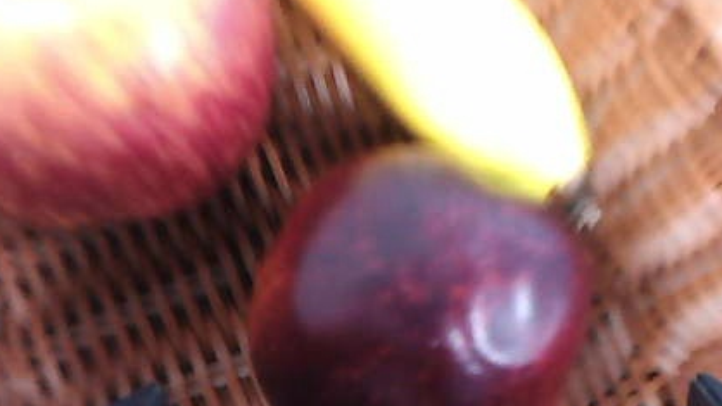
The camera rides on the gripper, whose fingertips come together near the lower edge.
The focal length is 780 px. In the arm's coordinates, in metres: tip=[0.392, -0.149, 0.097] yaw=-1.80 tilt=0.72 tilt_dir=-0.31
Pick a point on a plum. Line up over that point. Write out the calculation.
Plum: pixel (418, 318)
Spot straight below the gripper: (437, 402)
Offset right in the picture: about -0.004 m
Offset up in the picture: about 0.012 m
Picture right, in the arm's axes = (cos(yaw), sin(yaw)) = (cos(-1.80), sin(-1.80)) = (-0.227, -0.974)
Picture up, in the arm's axes = (-sin(yaw), cos(yaw)) = (0.974, -0.227)
Move = offset right * picture right + offset up * picture up = -0.004 * (-0.227, -0.974) + 0.012 * (0.974, -0.227) = (0.013, 0.001) m
New position = tip + move = (0.392, -0.149) + (0.013, 0.001) = (0.405, -0.148) m
Distance to move = sqrt(0.013^2 + 0.001^2) = 0.013 m
Already lined up (within 0.02 m)? 0.013 < 0.02, so yes
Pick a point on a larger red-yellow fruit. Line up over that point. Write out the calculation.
Larger red-yellow fruit: pixel (64, 21)
Spot straight below the gripper: (437, 402)
Offset right in the picture: about -0.060 m
Offset up in the picture: about 0.057 m
Picture right, in the arm's axes = (cos(yaw), sin(yaw)) = (cos(-1.80), sin(-1.80)) = (-0.227, -0.974)
Picture up, in the arm's axes = (-sin(yaw), cos(yaw)) = (0.974, -0.227)
Move = offset right * picture right + offset up * picture up = -0.060 * (-0.227, -0.974) + 0.057 * (0.974, -0.227) = (0.069, 0.046) m
New position = tip + move = (0.392, -0.149) + (0.069, 0.046) = (0.461, -0.103) m
Distance to move = sqrt(0.069^2 + 0.046^2) = 0.083 m
Already lined up (within 0.02 m)? 0.083 >= 0.02, so no
